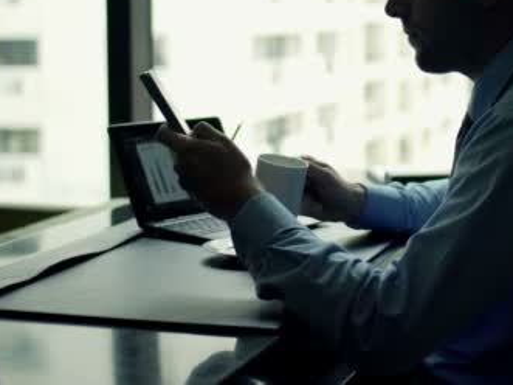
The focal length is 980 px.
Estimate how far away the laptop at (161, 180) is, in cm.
152.5
